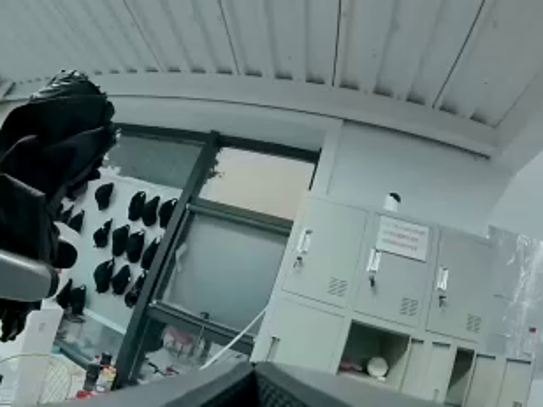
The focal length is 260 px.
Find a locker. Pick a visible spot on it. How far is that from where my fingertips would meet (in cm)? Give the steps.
Where the fingertips would meet: at (237, 347), depth ≈ 10.7 cm
Locker: at (329, 232), depth ≈ 106.2 cm
Forward = object depth - fingertip depth = 106.2 - 10.7 = 95.5 cm
Right of the fingertips ≈ 31.8 cm
Down from the fingertips ≈ -1.7 cm
Distance = sqrt(forward^2 + right^2 + down^2) = sqrt(95.5^2 + 31.8^2 + (-1.7)^2) = 100.7 cm
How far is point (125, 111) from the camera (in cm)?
230.4
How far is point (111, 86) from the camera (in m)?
2.208
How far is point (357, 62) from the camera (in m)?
1.510
